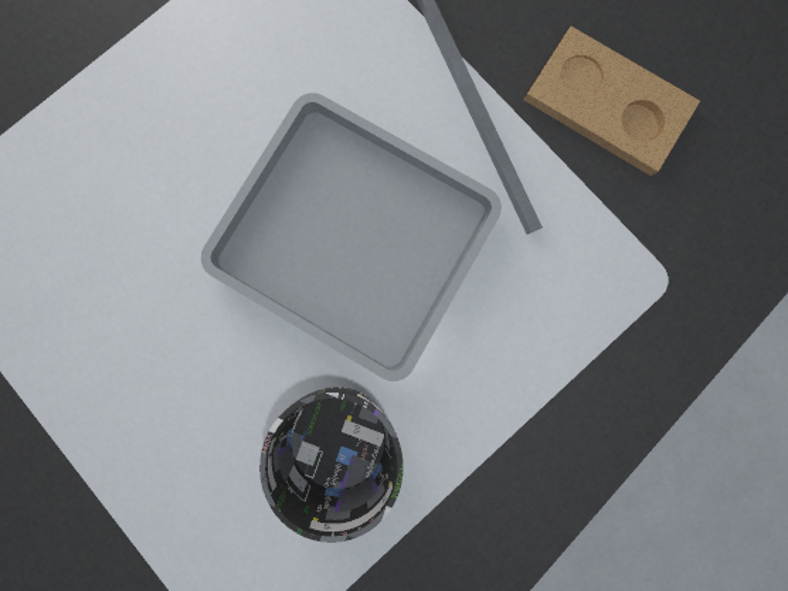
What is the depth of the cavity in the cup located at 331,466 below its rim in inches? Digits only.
2.2

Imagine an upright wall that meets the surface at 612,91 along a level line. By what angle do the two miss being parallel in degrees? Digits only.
90

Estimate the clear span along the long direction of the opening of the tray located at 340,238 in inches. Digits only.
6.1

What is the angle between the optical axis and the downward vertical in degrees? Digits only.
4

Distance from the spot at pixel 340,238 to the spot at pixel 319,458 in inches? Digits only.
6.2

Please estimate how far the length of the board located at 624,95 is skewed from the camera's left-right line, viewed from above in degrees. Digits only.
33

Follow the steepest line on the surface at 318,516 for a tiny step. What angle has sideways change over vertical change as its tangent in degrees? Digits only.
5

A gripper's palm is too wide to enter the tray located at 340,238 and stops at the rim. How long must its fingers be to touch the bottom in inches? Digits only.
0.7

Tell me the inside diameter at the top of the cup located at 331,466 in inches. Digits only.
3.0

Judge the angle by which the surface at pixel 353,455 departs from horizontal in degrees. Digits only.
0

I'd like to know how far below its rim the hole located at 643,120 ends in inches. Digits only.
0.3

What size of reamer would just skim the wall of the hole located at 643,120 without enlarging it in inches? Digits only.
1.3

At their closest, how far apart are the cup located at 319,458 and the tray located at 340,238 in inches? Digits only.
0.6

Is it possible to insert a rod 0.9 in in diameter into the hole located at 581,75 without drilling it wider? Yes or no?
yes

